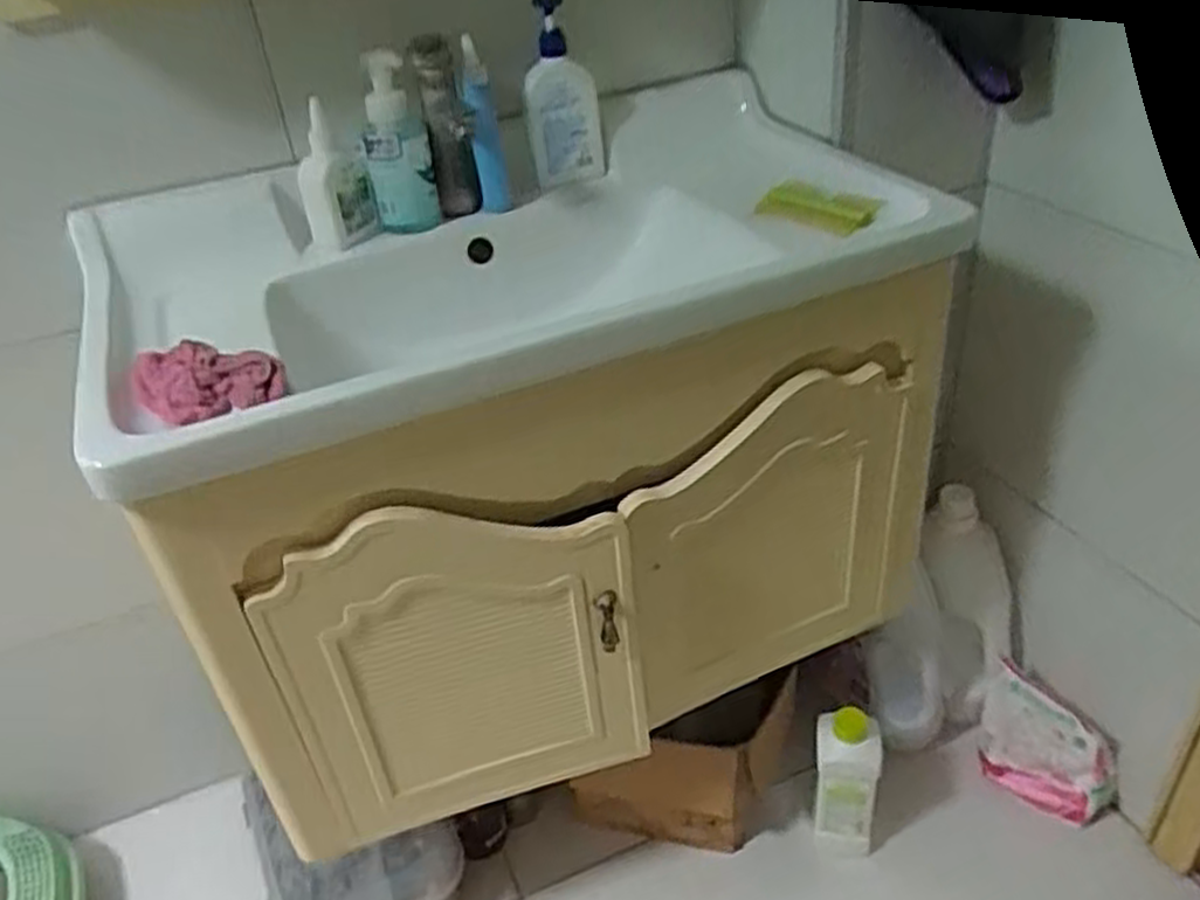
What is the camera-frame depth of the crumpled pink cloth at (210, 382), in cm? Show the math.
Edge pixels: (135, 398), (277, 358)
Actual size parallel to the image plane ≈ 12.4 cm
Apparent size = √((277 - 135)² + (398 - 358)²) = 148 px
Focal length ≈ 920 px
Depth = focal length · actual size / apparent size = 920 · 12.4 / 148 = 77.1 cm
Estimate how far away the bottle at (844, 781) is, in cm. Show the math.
Edge pixels: (850, 705), (846, 856)
Actual size parallel to the image plane ≈ 19.6 cm
Apparent size = √((850 - 846)² + (856 - 705)²) = 151 px
Depth = focal length · actual size / apparent size = 920 · 19.6 / 151 = 119.4 cm
